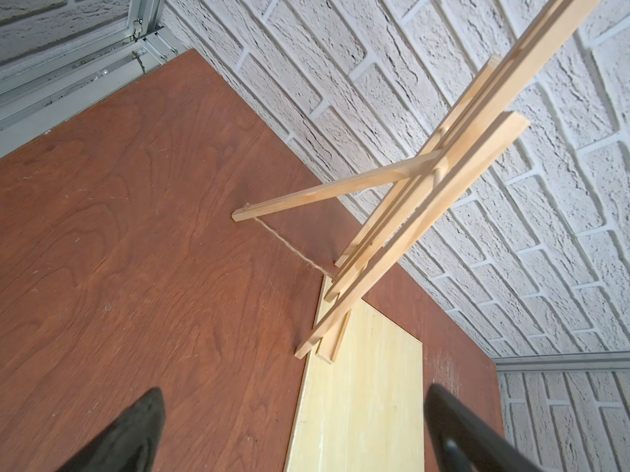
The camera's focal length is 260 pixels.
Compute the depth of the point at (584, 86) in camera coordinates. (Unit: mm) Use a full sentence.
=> Along the camera's viewing axis, the point at (584, 86) is 377 millimetres out.
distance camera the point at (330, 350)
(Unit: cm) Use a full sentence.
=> Seen from the camera, the point at (330, 350) lies at a depth of 41.9 centimetres.
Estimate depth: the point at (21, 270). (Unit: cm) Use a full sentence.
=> The point at (21, 270) appears at a camera distance of 21.9 centimetres.
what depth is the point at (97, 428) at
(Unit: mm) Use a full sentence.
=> Measured from the camera, the point at (97, 428) is 218 millimetres away.
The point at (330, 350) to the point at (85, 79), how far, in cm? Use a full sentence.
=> The point at (330, 350) and the point at (85, 79) sit about 49.4 centimetres from each other.
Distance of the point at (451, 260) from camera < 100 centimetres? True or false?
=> True.
